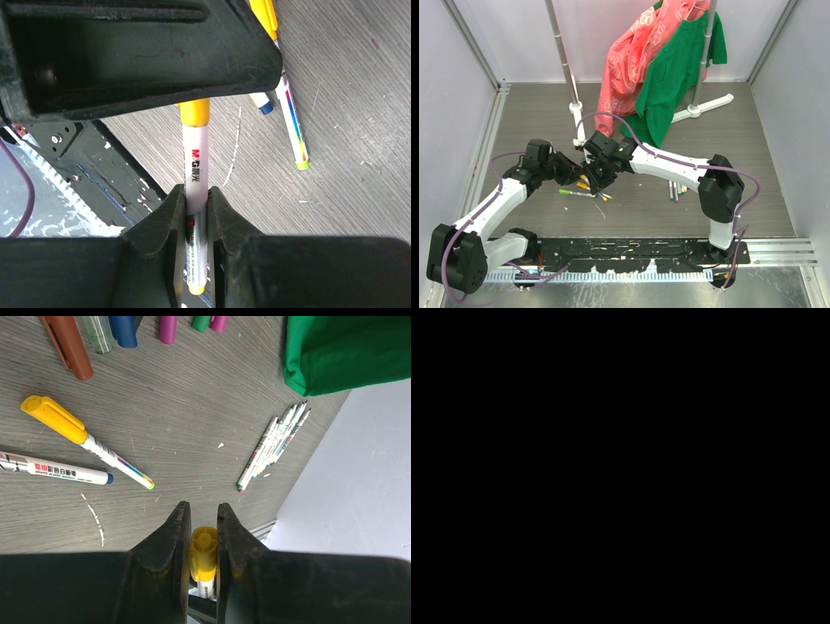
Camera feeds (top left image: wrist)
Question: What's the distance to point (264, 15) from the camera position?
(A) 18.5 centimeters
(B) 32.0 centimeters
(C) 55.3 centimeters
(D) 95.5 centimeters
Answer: A

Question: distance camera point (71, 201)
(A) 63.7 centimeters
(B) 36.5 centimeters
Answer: B

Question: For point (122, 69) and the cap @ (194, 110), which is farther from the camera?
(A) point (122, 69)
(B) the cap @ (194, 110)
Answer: B

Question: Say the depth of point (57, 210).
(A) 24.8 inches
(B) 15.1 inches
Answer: B

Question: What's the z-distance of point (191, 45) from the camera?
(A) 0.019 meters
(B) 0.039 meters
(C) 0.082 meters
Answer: C

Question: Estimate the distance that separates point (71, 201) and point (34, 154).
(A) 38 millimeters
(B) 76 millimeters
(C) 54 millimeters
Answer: B

